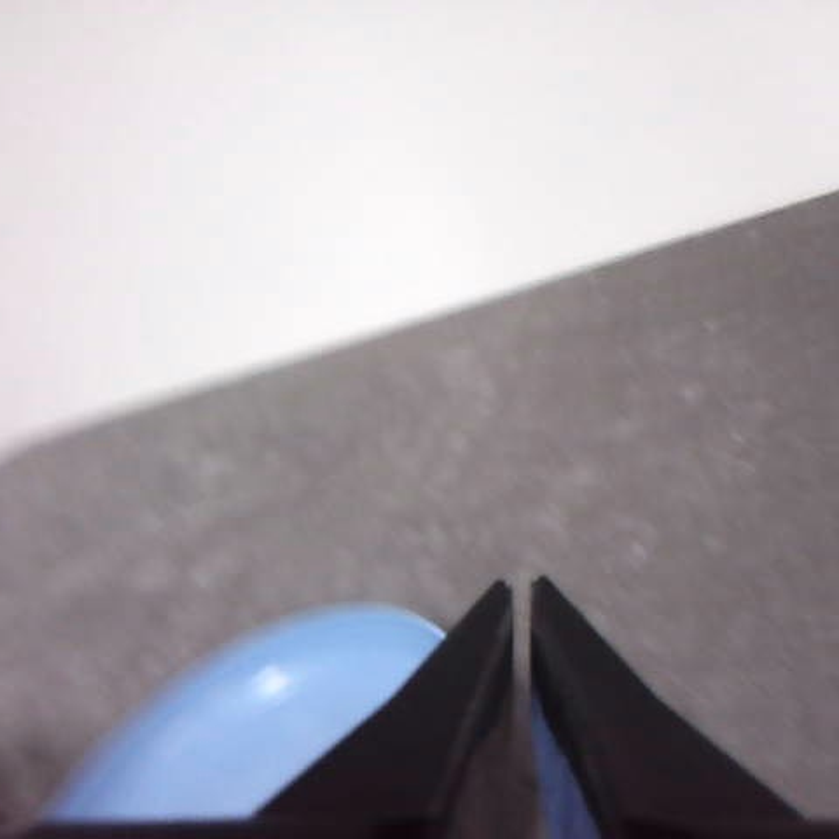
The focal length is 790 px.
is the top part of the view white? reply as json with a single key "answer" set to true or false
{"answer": true}
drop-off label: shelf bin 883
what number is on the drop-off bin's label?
bin 883
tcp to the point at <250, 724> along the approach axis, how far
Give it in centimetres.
approx. 17.7 cm
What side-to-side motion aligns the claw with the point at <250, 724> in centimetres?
left by 12.0 cm
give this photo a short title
gripper over a shiny rounded object
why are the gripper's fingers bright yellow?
they aren't yellow, the fingers are black.
